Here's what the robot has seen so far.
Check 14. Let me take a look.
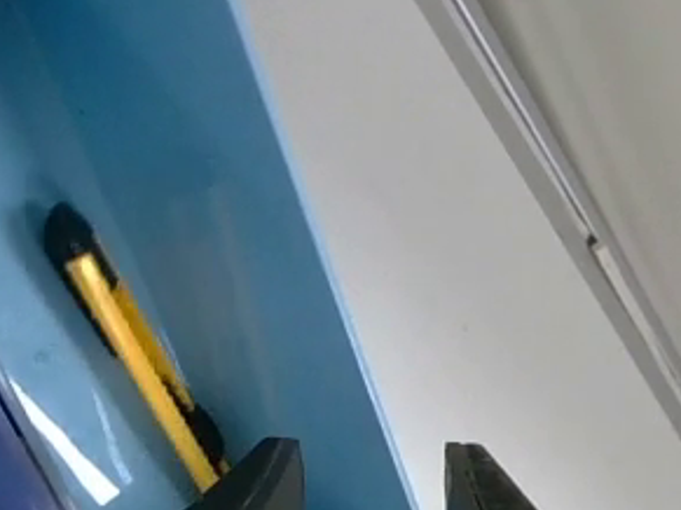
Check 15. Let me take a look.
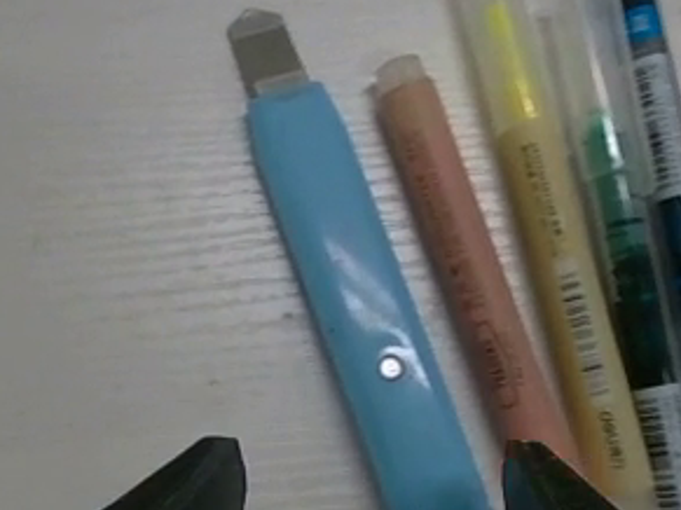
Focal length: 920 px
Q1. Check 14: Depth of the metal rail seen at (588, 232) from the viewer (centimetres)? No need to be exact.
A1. ~42cm

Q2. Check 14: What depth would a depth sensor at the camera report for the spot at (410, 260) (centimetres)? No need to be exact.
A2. ~33cm

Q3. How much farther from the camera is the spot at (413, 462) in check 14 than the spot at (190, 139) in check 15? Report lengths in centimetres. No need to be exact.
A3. 14cm

